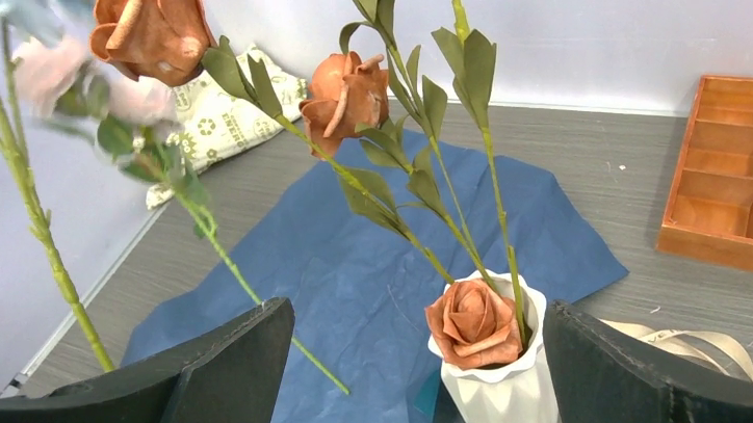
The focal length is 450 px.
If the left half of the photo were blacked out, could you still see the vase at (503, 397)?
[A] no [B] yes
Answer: B
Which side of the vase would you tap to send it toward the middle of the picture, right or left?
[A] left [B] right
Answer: B
